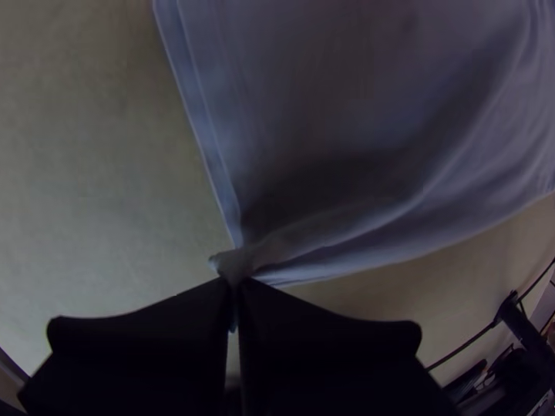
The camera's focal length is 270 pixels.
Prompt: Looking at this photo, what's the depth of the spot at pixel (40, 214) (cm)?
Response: 10.5 cm

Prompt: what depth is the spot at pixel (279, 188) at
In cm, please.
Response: 12.5 cm

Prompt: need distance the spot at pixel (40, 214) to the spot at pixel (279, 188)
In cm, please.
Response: 13.4 cm

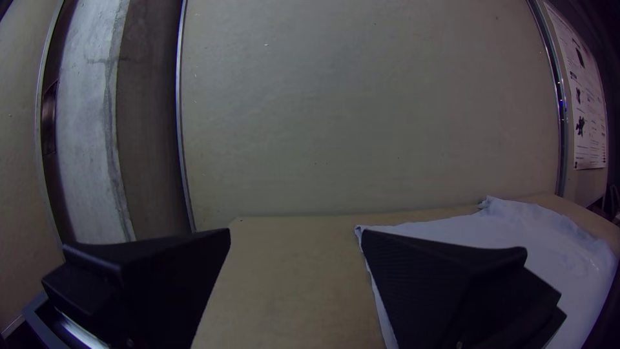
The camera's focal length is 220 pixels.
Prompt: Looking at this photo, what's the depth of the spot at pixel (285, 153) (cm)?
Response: 56.9 cm

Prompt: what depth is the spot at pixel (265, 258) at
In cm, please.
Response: 35.4 cm

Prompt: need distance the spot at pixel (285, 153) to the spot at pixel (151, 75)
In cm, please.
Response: 44.6 cm

